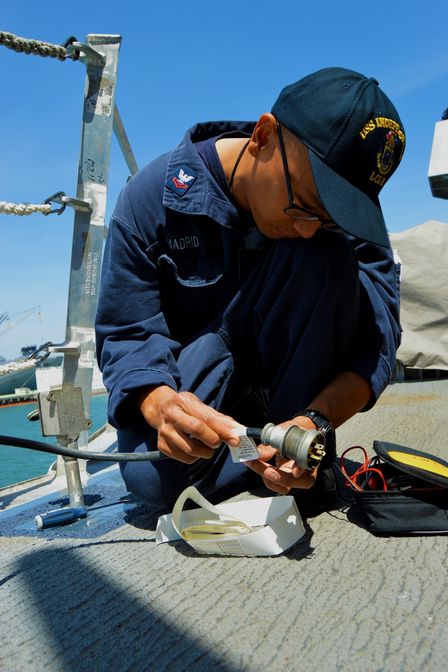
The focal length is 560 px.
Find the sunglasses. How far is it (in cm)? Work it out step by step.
Position in the image: (294, 206)
Edges: (275, 120), (328, 230)
Span in pixels = √((328 - 275)² + (230 - 120)²) = 122 px
Real span ≈ 16.7 cm
Depth = focal length · real span / span in pixels = 560 · 16.7 / 122 = 76.7 cm
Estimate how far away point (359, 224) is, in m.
0.711
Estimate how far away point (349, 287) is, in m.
0.816
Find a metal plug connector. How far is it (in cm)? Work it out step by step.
Position in the image: (295, 444)
Edges: (261, 431), (324, 454)
Span in pixels = √((324 - 261)² + (454 - 431)²) = 67 px
Real span ≈ 7.8 cm
Depth = focal length · real span / span in pixels = 560 · 7.8 / 67 = 65.2 cm
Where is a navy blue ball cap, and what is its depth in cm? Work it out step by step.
Position in the image: (346, 144)
Edges: (321, 71), (383, 247)
Span in pixels = √((383 - 321)² + (247 - 71)²) = 187 px
Real span ≈ 24.1 cm
Depth = focal length · real span / span in pixels = 560 · 24.1 / 187 = 72.2 cm
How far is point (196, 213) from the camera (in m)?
0.877
